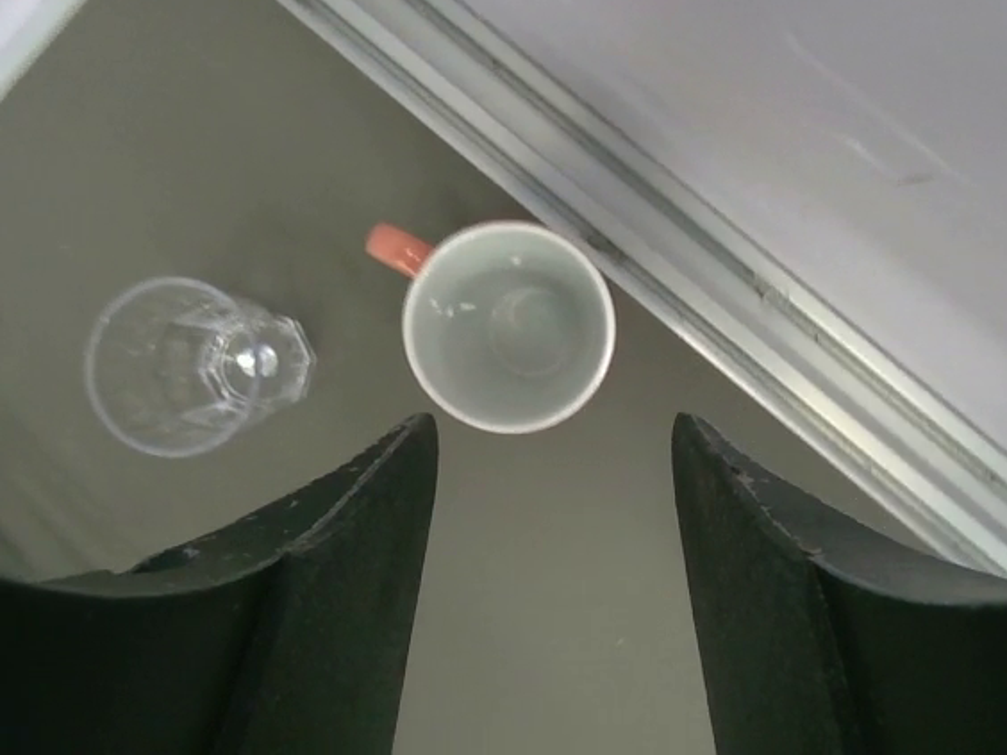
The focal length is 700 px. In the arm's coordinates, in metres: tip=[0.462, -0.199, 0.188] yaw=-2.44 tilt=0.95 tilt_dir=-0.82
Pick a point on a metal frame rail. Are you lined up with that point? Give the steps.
Metal frame rail: at (749, 290)
Spot straight below the gripper: (570, 413)
Gap right in the picture ~ 0.076 m
Gap up in the picture ~ 0.052 m
Picture right, in the arm's axes = (cos(yaw), sin(yaw)) = (cos(-2.44), sin(-2.44)) = (-0.764, -0.645)
Picture up, in the arm's axes = (-sin(yaw), cos(yaw)) = (0.645, -0.764)
Move = gap right * picture right + gap up * picture up = 0.076 * (-0.764, -0.645) + 0.052 * (0.645, -0.764) = (-0.025, -0.089) m
Target = tip + move = (0.462, -0.199) + (-0.025, -0.089) = (0.437, -0.288) m
Distance to move = sqrt((-0.025)**2 + (-0.089)**2) = 0.092 m
Lined up (within 0.02 m)? 0.092 >= 0.02, so no
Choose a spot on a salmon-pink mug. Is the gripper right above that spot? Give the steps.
Salmon-pink mug: at (507, 329)
Spot straight below the gripper: (570, 413)
Gap right in the picture ~ -0.032 m
Gap up in the picture ~ 0.034 m
Picture right, in the arm's axes = (cos(yaw), sin(yaw)) = (cos(-2.44), sin(-2.44)) = (-0.764, -0.645)
Picture up, in the arm's axes = (-sin(yaw), cos(yaw)) = (0.645, -0.764)
Move = gap right * picture right + gap up * picture up = -0.032 * (-0.764, -0.645) + 0.034 * (0.645, -0.764) = (0.046, -0.005) m
Target = tip + move = (0.462, -0.199) + (0.046, -0.005) = (0.508, -0.204) m
Distance to move = sqrt(0.046**2 + (-0.005)**2) = 0.046 m
Lined up (within 0.02 m)? 0.046 >= 0.02, so no
